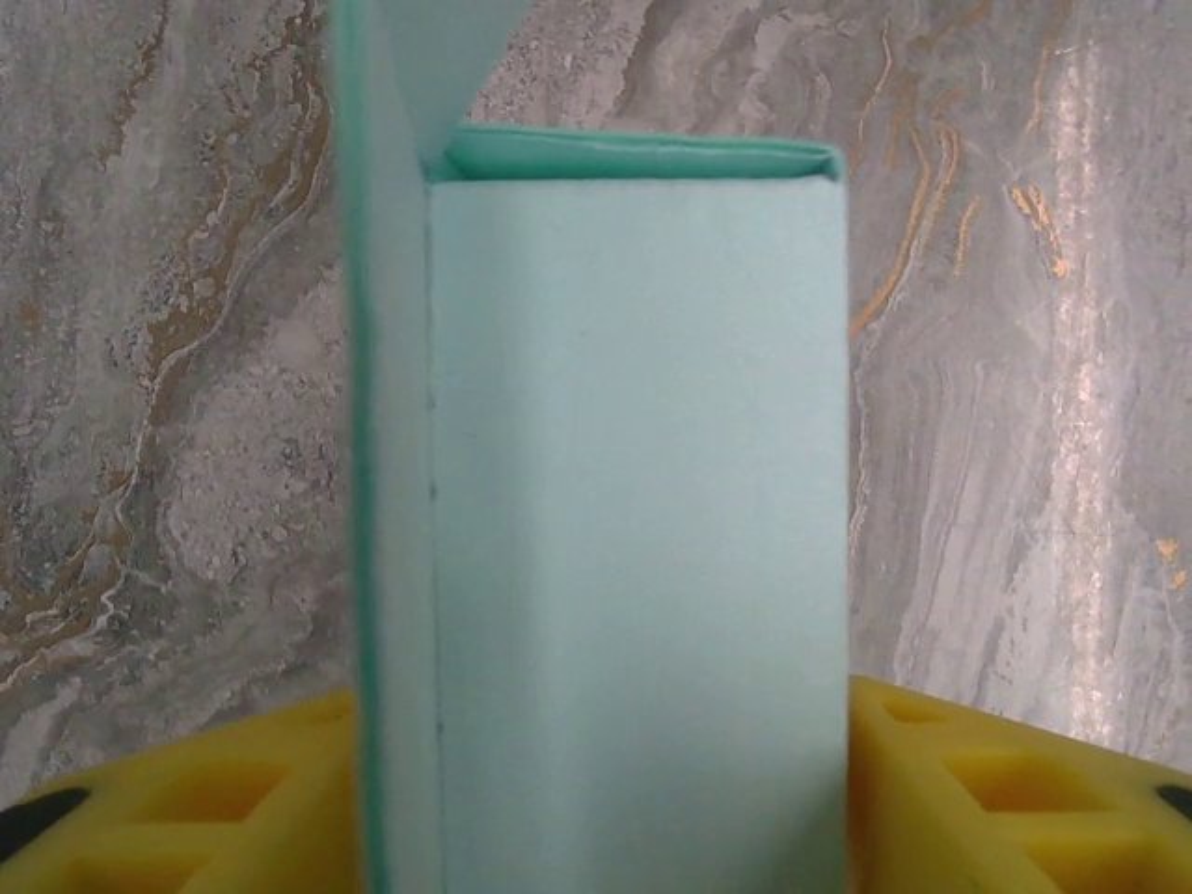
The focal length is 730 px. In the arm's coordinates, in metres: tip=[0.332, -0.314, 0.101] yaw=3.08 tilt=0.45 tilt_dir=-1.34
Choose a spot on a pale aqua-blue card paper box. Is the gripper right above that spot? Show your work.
Pale aqua-blue card paper box: pixel (634, 520)
Where the gripper would land: (615, 723)
Offset right in the picture ≈ 0.005 m
Offset up in the picture ≈ 0.028 m
Picture right, in the arm's axes = (cos(yaw), sin(yaw)) = (cos(3.08), sin(3.08)) = (-0.998, 0.062)
Picture up, in the arm's axes = (-sin(yaw), cos(yaw)) = (-0.062, -0.998)
Move = offset right × picture right + offset up × picture up = 0.005 × (-0.998, 0.062) + 0.028 × (-0.062, -0.998) = (-0.007, -0.028) m
Goal = tip + move = (0.332, -0.314) + (-0.007, -0.028) = (0.325, -0.342) m
Distance to move = √((-0.007)² + (-0.028)²) = 0.029 m
Lined up (within 0.02 m)? 0.029 ≥ 0.02, so no
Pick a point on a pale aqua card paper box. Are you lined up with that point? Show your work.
Pale aqua card paper box: pixel (634, 468)
Where the gripper would land: (615, 723)
Offset right in the picture ≈ 0.005 m
Offset up in the picture ≈ 0.033 m
Picture right, in the arm's axes = (cos(yaw), sin(yaw)) = (cos(3.08), sin(3.08)) = (-0.998, 0.062)
Picture up, in the arm's axes = (-sin(yaw), cos(yaw)) = (-0.062, -0.998)
Move = offset right × picture right + offset up × picture up = 0.005 × (-0.998, 0.062) + 0.033 × (-0.062, -0.998) = (-0.007, -0.033) m
Goal = tip + move = (0.332, -0.314) + (-0.007, -0.033) = (0.325, -0.347) m
Distance to move = √((-0.007)² + (-0.033)²) = 0.034 m
Lined up (within 0.02 m)? 0.034 ≥ 0.02, so no
